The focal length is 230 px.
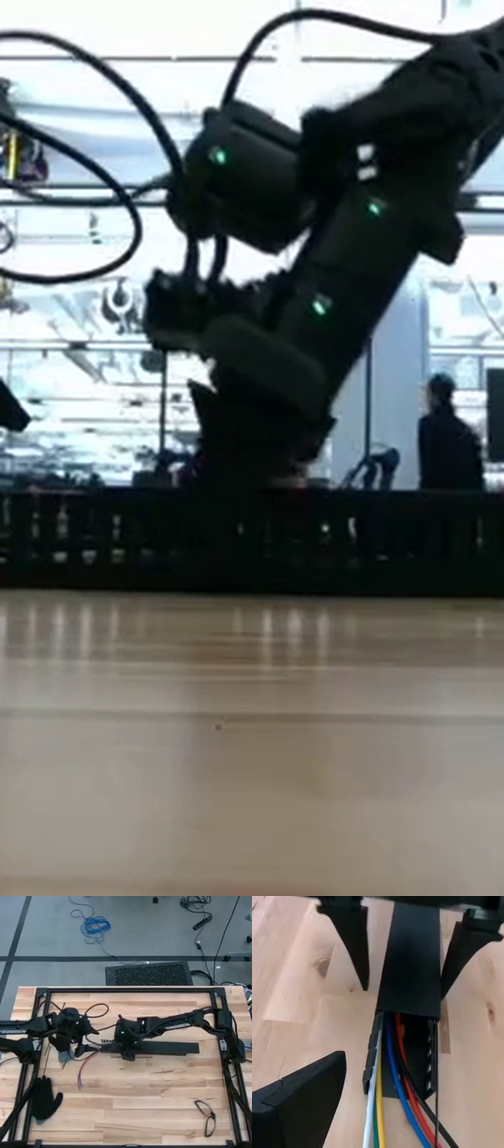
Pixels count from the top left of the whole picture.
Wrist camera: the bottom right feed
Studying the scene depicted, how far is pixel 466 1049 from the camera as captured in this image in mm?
212

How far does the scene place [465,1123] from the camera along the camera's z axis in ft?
0.586

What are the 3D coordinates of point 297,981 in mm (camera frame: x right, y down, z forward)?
(-80, -41, 243)

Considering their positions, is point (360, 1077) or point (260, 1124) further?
point (360, 1077)

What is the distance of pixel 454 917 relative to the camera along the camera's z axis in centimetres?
31.7

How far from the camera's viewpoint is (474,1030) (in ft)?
0.731

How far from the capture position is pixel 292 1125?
2.69 inches

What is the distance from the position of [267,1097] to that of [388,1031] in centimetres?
14.2

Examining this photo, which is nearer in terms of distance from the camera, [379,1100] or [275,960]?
[379,1100]

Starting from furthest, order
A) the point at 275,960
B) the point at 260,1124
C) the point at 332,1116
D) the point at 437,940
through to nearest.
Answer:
1. the point at 275,960
2. the point at 437,940
3. the point at 332,1116
4. the point at 260,1124

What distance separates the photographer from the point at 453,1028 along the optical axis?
223 mm

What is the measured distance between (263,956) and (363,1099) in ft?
0.601

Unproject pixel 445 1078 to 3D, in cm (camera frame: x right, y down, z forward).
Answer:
(6.0, 5.1, 19.7)

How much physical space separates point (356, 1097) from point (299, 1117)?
0.395ft

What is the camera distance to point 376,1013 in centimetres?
17.6

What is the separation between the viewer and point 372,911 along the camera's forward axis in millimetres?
308
